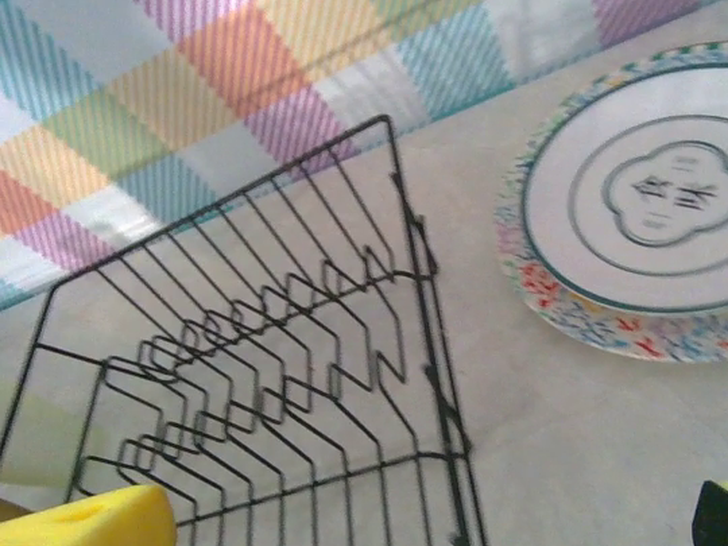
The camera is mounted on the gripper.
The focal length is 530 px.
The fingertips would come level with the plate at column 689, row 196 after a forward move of 0.276 metres.
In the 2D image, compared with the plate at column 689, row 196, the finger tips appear lower.
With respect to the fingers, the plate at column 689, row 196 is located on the right.
